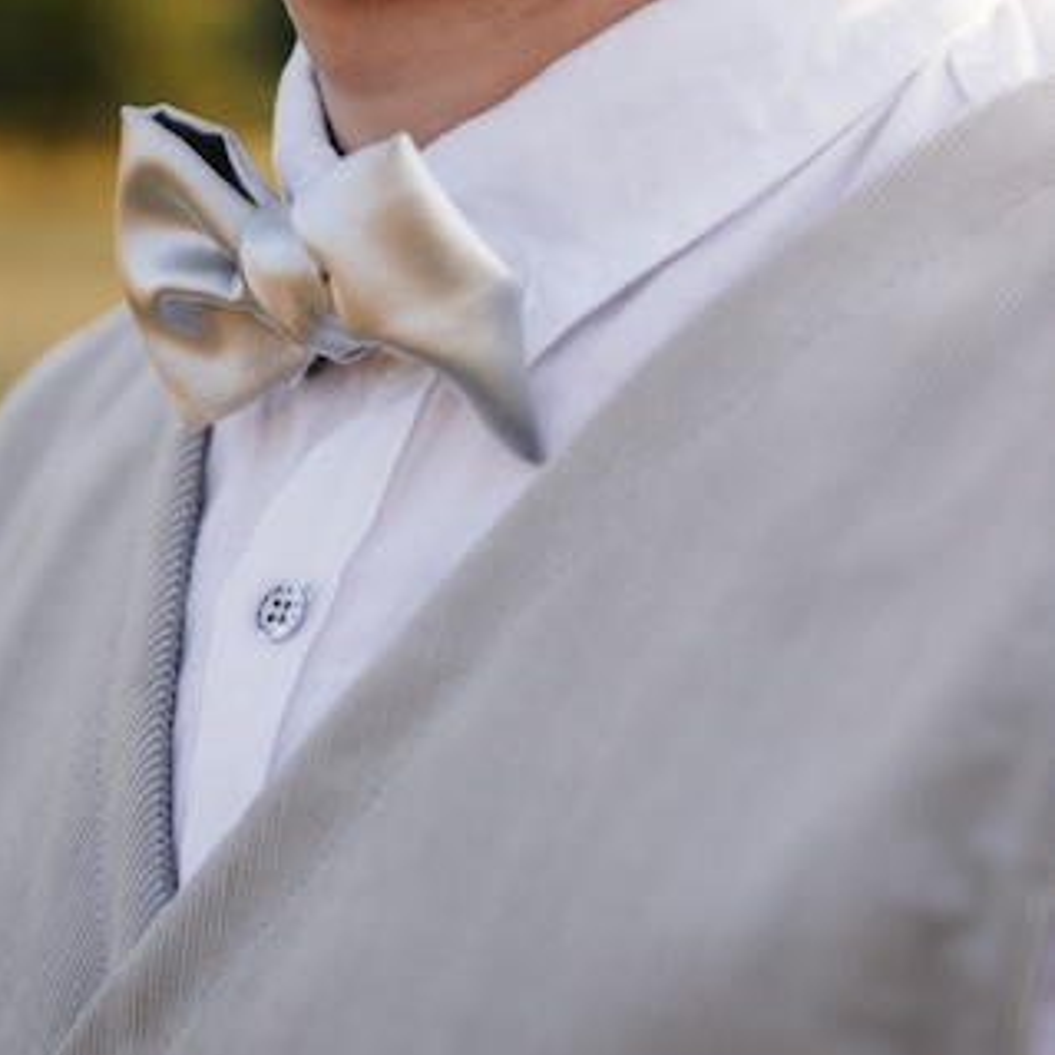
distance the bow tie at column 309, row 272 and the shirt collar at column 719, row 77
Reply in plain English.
Straight-line distance, the bow tie at column 309, row 272 to the shirt collar at column 719, row 77: 94 millimeters.
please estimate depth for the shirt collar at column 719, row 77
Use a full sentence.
Looking through the camera, the shirt collar at column 719, row 77 is about 675 millimeters away.
